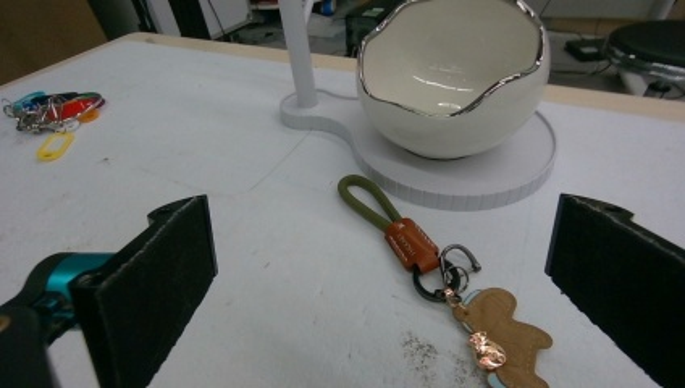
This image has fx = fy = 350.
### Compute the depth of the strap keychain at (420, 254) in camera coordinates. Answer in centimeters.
I'd estimate 21.4 centimeters.

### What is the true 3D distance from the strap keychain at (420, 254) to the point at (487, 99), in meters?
It comes to 0.101 meters.

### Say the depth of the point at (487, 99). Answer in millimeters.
It's about 208 millimeters away.

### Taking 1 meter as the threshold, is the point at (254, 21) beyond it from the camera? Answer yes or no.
yes

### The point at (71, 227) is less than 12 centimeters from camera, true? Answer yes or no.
no

